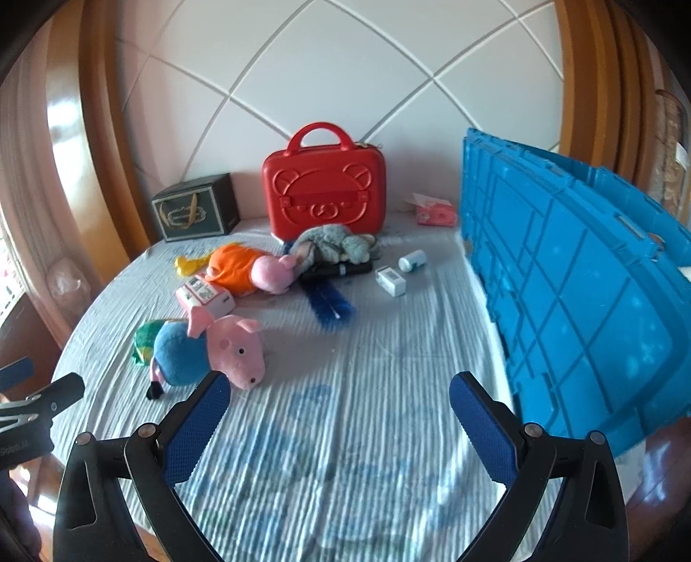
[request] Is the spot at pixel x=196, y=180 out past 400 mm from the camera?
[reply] Yes
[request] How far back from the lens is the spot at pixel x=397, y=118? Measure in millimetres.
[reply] 614 mm
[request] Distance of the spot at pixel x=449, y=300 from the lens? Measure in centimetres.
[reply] 47.4 cm
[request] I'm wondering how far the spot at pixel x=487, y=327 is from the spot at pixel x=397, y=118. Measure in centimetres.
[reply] 59.4 cm
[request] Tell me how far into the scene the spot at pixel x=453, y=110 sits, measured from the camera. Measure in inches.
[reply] 22.5 in
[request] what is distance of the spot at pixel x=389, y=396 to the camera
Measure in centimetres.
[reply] 34.5 cm
